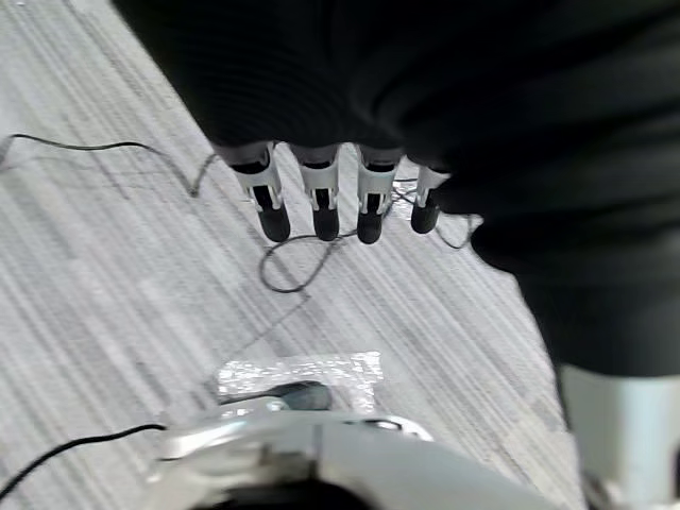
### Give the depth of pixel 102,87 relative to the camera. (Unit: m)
0.548 m

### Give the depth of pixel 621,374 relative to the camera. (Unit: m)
0.070 m

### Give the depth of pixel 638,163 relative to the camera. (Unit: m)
0.050 m

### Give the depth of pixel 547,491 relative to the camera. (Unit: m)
0.523 m

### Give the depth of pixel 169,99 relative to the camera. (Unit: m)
0.557 m

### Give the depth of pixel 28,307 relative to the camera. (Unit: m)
0.491 m

